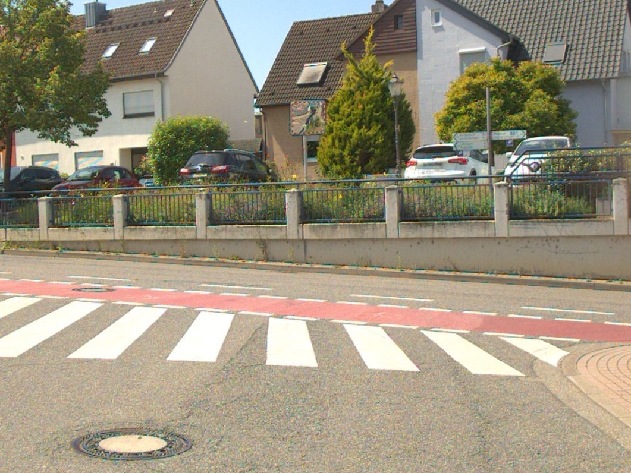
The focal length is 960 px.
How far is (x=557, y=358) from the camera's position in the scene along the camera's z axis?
34.3 feet

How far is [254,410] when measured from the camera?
717 centimetres

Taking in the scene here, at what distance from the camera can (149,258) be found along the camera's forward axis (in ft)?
82.1

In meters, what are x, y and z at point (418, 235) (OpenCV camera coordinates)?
(2.43, -0.04, 22.74)

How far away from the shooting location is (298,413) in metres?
7.12

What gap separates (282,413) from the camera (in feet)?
23.4

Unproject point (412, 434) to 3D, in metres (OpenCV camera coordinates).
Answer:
(0.66, 1.29, 6.63)

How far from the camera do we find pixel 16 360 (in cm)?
918

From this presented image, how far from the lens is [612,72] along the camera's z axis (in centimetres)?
3944

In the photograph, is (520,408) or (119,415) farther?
(520,408)

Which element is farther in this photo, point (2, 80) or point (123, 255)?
point (2, 80)

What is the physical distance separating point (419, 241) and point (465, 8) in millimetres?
22211

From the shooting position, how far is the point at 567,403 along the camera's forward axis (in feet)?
25.8

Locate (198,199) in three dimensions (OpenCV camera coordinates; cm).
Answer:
(-302, -91, 2472)

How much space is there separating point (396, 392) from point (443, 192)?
15664mm

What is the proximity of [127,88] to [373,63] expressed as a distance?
17669mm

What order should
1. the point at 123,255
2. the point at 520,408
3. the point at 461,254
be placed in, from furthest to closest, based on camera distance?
1. the point at 123,255
2. the point at 461,254
3. the point at 520,408

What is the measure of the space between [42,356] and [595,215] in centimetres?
1540

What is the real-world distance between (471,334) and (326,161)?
28129 mm

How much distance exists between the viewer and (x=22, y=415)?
22.8 feet

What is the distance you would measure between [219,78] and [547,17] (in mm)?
19949

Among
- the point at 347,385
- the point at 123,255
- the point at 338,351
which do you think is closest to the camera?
the point at 347,385
